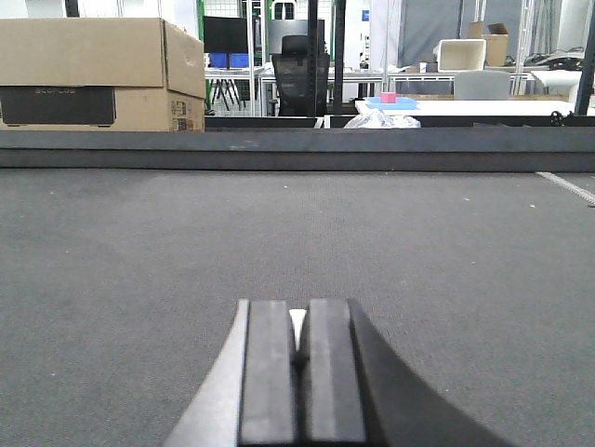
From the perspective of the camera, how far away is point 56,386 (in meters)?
0.335

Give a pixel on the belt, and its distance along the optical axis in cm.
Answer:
(297, 224), 64.7 cm

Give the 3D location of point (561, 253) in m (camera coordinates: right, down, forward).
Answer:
(0.314, 0.054, 0.551)

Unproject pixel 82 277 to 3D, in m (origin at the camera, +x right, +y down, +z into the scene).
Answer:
(-0.232, 0.075, 0.501)

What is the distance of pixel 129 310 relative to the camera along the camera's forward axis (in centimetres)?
43.5

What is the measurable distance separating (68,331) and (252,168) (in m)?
0.605

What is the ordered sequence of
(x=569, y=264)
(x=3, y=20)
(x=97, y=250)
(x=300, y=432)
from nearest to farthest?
1. (x=300, y=432)
2. (x=569, y=264)
3. (x=97, y=250)
4. (x=3, y=20)

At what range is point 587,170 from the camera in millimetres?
926

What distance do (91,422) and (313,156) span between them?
715mm

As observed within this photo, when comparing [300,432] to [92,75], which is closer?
[300,432]

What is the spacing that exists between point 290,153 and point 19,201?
1.619 feet

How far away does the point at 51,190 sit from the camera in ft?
2.712

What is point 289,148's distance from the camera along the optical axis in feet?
3.111

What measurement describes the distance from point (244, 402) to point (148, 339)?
33.8 cm

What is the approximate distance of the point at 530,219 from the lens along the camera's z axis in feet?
2.171

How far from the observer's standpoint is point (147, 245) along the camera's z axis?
586 millimetres

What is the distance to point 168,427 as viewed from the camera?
297mm
